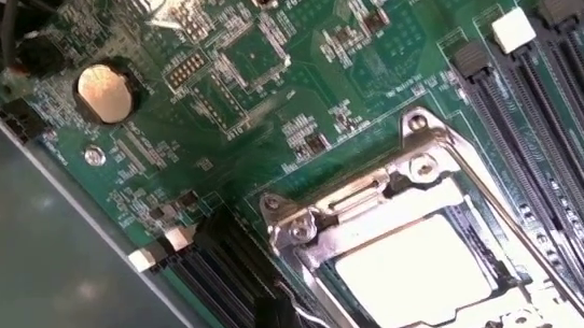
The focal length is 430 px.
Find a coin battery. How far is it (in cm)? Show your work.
Location: (106, 90)
Edge pixels: (84, 70), (129, 115)
Size in the image = √((129 − 84)² + (115 − 70)²) = 64 px
Actual size ≈ 2.1 cm
Distance = focal length × actual size / size in the image = 430 × 2.1 / 64 = 14.1 cm
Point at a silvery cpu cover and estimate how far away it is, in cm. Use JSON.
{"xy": [357, 199], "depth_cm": 13.9}
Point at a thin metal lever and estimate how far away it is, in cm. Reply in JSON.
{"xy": [502, 212], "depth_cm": 13.4}
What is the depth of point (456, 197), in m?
0.130
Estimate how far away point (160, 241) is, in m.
0.153
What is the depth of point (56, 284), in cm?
14.6
